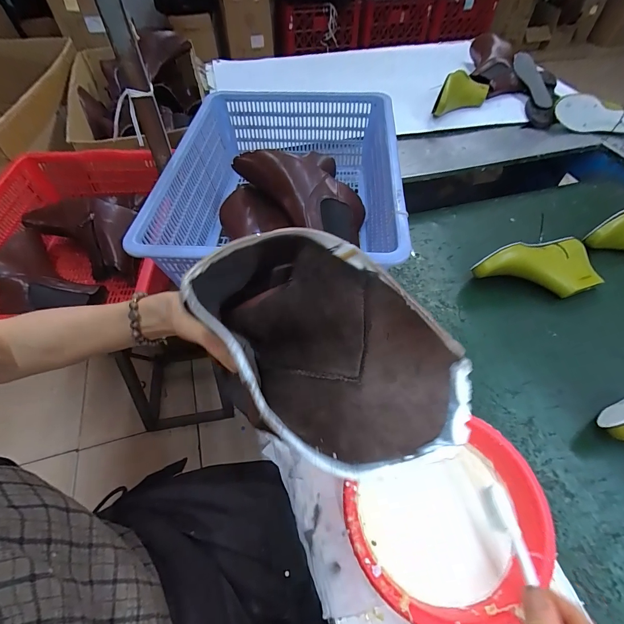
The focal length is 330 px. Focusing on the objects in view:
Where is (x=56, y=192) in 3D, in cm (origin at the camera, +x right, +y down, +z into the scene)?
(-60.5, -28.4, 78.5)

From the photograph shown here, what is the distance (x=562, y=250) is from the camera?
0.620 m

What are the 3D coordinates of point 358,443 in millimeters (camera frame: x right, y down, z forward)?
(30, 85, 215)

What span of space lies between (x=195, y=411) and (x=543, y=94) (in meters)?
1.535

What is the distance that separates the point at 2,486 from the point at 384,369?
0.261 meters

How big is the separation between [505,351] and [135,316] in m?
0.552

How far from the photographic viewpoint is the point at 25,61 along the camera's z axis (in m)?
1.015

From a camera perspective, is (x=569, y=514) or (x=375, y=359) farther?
(x=569, y=514)

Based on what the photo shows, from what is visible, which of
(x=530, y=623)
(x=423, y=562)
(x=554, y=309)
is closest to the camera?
(x=530, y=623)

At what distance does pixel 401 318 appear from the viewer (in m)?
0.249

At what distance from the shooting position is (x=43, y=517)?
0.204 meters

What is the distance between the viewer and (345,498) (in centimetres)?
32.8

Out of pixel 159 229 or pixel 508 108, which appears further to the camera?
pixel 508 108

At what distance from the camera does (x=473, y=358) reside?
0.541m

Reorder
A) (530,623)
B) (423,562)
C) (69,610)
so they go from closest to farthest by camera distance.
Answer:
1. (69,610)
2. (530,623)
3. (423,562)

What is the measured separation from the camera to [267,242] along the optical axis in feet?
0.775

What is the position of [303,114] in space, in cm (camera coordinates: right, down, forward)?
(-1.7, -41.4, 69.4)

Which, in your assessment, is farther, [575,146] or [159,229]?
[575,146]

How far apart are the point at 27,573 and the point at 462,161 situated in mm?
988

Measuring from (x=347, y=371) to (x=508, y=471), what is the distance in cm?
22.8

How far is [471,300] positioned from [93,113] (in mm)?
1155

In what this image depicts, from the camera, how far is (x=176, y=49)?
1.062m

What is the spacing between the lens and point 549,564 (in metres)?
0.297
